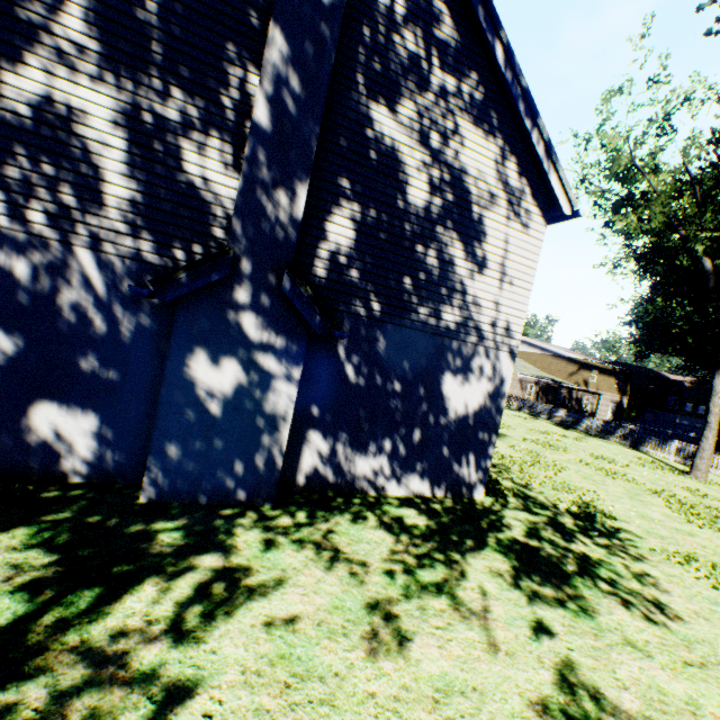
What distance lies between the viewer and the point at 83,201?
17.0ft

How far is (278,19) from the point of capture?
17.3 ft

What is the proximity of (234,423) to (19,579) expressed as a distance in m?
2.82

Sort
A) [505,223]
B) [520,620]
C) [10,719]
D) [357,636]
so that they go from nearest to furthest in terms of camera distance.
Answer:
[10,719]
[357,636]
[520,620]
[505,223]

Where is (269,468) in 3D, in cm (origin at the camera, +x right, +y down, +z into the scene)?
(-152, 182, 604)

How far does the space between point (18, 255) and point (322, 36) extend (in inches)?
215

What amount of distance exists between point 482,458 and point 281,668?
250 inches

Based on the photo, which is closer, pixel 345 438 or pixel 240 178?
pixel 240 178

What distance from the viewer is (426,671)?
3539mm

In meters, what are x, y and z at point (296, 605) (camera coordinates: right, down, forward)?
(-0.71, 2.74, 4.01)

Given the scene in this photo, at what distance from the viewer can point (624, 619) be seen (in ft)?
16.6

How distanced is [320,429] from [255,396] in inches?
63.5

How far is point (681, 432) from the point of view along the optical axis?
54812 mm

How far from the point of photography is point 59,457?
545 cm

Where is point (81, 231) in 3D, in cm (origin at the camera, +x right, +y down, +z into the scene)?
(-403, -187, 521)

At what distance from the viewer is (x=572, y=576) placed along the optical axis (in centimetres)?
591

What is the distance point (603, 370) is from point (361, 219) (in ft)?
167

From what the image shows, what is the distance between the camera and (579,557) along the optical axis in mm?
6645

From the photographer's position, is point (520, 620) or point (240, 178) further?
point (240, 178)

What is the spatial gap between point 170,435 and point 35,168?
4.14 m

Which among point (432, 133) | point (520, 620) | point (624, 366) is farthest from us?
point (624, 366)

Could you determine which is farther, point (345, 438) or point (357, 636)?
point (345, 438)

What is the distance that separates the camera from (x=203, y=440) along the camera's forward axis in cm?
560
